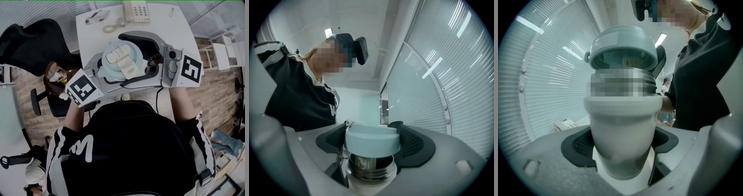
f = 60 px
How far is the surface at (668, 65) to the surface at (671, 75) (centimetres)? ~80 centimetres.
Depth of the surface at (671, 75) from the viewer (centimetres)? ~229 centimetres.
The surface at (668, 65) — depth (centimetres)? ~252 centimetres.
